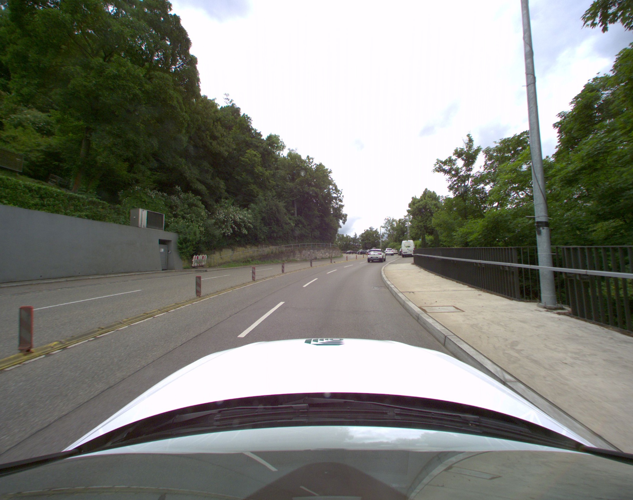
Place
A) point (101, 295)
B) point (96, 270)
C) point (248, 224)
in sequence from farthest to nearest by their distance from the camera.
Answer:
point (248, 224)
point (96, 270)
point (101, 295)

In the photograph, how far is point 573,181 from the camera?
6.67m

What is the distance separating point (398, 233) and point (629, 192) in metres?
63.6

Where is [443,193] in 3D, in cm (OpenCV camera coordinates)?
(915, -406, 1765)

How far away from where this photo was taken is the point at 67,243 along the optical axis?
11.7 m

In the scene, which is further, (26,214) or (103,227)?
(103,227)

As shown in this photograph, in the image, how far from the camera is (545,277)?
5157 millimetres

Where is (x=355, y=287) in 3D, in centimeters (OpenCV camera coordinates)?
(144, 158, 973)

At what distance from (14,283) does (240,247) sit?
55.7ft

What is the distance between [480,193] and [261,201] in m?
22.7

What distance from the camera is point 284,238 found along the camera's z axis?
1355 inches

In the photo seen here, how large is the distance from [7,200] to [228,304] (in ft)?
39.0

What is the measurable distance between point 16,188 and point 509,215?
66.3 ft

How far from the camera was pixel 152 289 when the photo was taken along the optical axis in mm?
9130

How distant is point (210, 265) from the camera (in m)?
21.6

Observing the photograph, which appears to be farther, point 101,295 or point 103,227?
point 103,227

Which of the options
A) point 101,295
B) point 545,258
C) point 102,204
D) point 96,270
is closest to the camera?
point 545,258

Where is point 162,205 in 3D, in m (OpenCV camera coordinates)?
(-13.51, -3.64, 20.21)

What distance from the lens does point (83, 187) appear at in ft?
57.9

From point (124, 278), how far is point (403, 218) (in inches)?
2667

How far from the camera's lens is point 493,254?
6786mm

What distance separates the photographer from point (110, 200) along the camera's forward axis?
22659 mm
